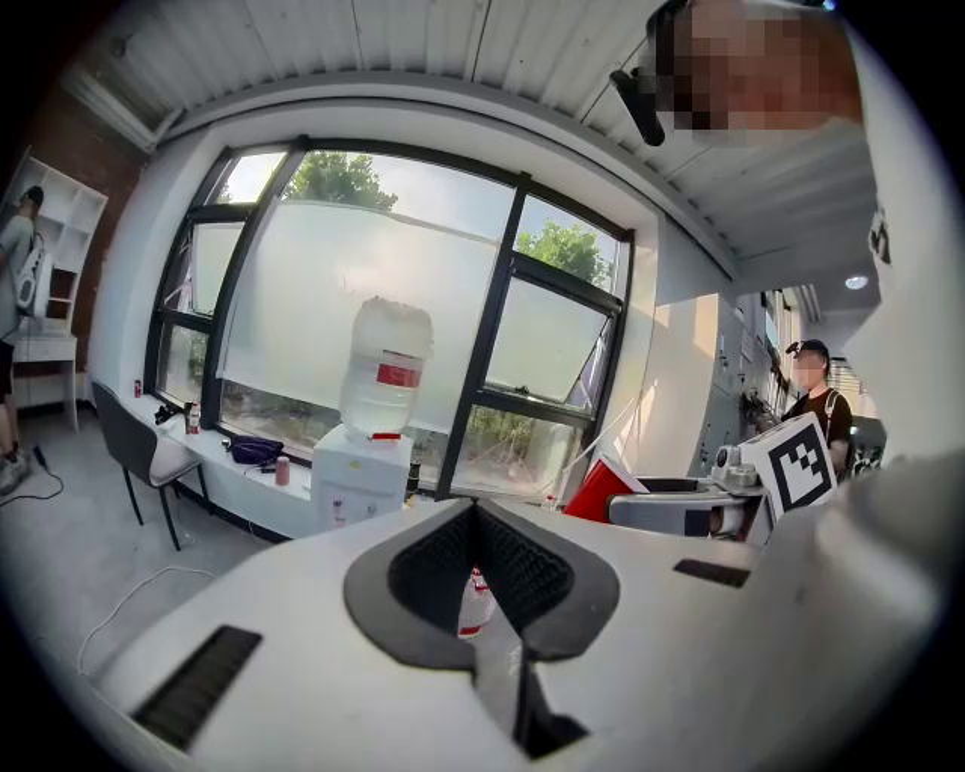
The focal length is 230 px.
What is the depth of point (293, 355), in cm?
113.8
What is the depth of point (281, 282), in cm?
108.6
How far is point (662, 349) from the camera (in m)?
1.09
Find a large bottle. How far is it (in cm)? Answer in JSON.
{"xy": [389, 333], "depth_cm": 63.9}
